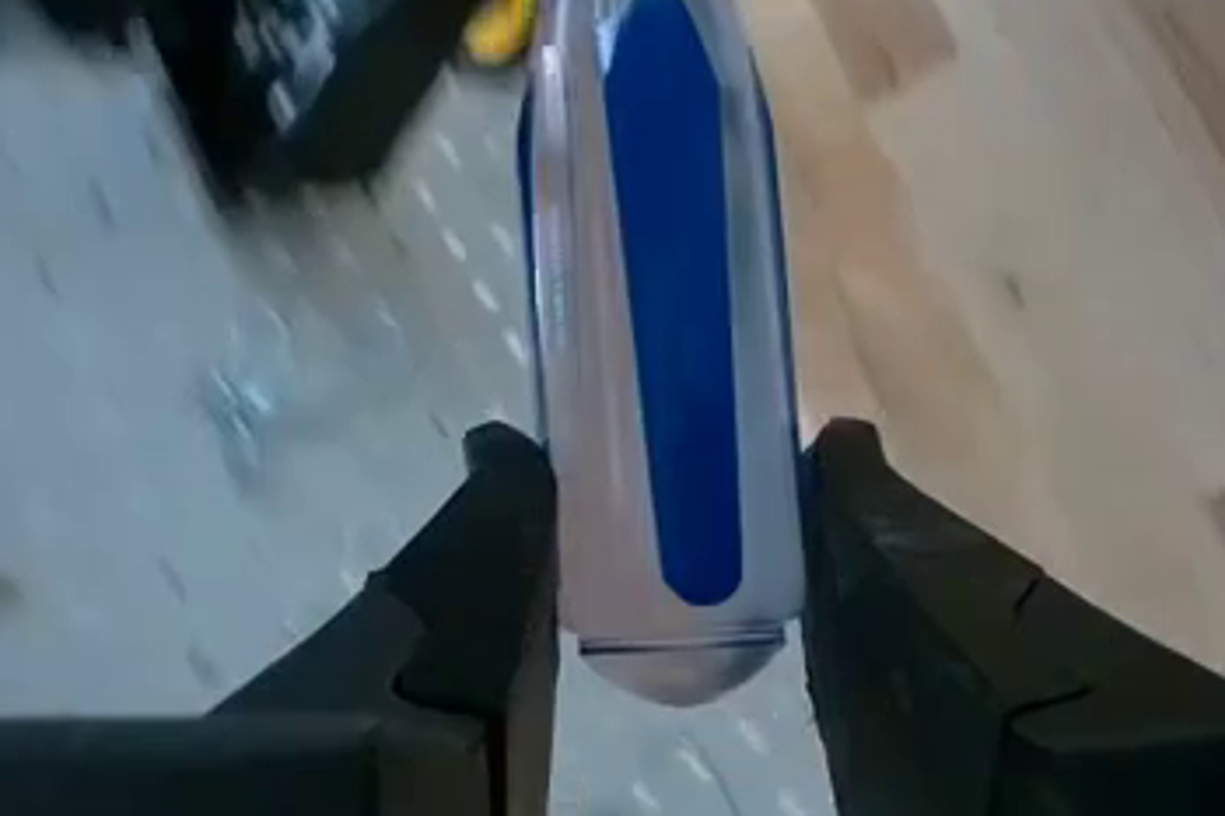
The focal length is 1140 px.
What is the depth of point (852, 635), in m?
0.084
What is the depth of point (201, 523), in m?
0.307
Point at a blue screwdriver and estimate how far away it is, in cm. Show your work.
Pixel: (652, 176)
Edge pixels: (521, 188), (776, 168)
Apparent size = √((776 - 521)² + (188 - 168)²) = 256 px
Actual size ≈ 2.3 cm
Distance = focal length × actual size / apparent size = 1140 × 2.3 / 256 = 10.2 cm
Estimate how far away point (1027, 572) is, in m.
0.076
